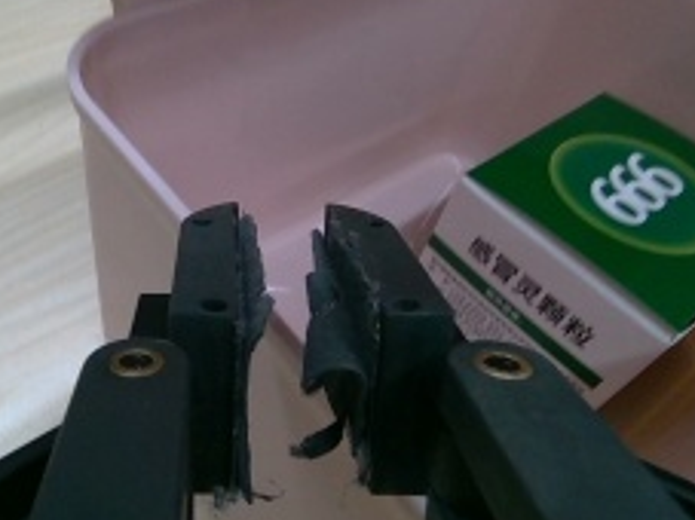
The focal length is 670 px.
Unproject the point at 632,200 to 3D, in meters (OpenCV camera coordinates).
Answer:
(0.090, -0.020, 0.233)

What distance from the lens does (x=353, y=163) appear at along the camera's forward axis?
288 millimetres

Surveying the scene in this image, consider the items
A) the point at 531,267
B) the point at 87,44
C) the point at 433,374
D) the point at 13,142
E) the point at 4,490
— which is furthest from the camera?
the point at 13,142

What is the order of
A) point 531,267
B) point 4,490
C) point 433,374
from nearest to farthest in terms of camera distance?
point 4,490 → point 433,374 → point 531,267

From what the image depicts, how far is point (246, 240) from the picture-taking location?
3.90 inches

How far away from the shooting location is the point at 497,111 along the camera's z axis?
0.32 meters

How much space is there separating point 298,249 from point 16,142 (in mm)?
144

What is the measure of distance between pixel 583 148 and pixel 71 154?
0.21m

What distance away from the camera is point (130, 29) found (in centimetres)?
16.0

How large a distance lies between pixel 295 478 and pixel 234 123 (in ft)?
0.40

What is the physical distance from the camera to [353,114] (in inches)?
10.37

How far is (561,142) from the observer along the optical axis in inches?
9.65

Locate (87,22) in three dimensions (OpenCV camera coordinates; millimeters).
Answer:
(-149, -137, 357)

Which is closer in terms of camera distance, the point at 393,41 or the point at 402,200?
the point at 393,41

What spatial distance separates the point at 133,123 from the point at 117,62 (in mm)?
21

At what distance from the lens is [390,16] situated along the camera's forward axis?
239mm

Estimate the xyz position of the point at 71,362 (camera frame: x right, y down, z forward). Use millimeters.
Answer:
(-101, 38, 233)

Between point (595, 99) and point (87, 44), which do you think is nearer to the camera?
point (87, 44)

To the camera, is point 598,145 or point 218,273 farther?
point 598,145

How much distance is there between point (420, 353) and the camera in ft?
0.27

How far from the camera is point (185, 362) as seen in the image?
2.80 inches

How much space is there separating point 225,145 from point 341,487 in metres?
0.14

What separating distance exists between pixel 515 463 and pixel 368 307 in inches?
1.11
